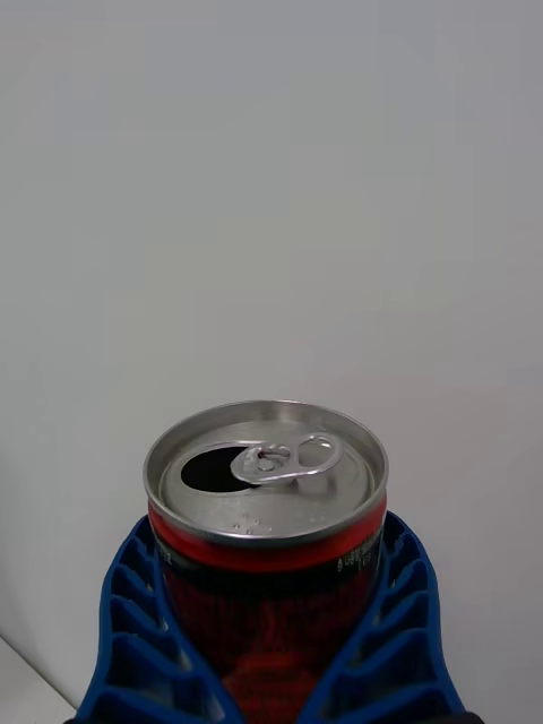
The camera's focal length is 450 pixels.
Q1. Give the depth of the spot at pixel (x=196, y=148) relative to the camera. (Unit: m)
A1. approximately 0.265 m

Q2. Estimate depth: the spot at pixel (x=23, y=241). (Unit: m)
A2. approximately 0.370 m

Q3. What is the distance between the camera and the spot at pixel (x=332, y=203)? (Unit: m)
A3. approximately 0.223 m

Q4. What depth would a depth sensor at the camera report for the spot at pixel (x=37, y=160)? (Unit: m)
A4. approximately 0.343 m

